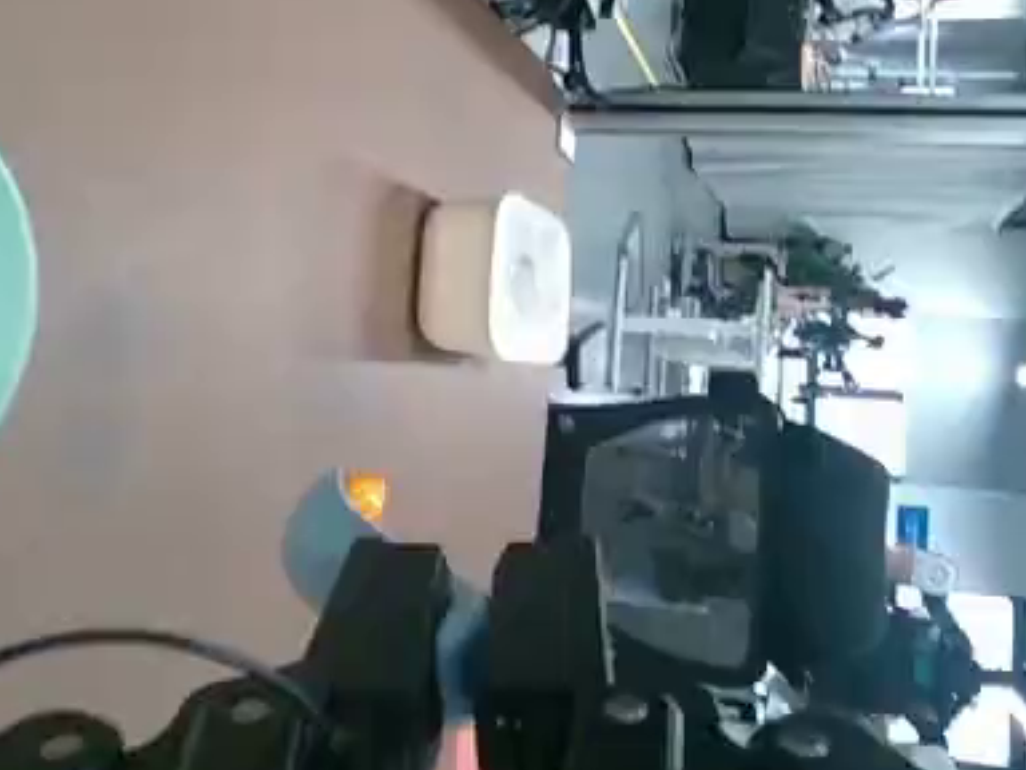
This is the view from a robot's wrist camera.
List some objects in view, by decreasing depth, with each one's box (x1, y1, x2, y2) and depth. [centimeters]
- black office chair: [540, 382, 890, 692], 185.2 cm
- beige plastic container: [417, 192, 572, 366], 70.7 cm

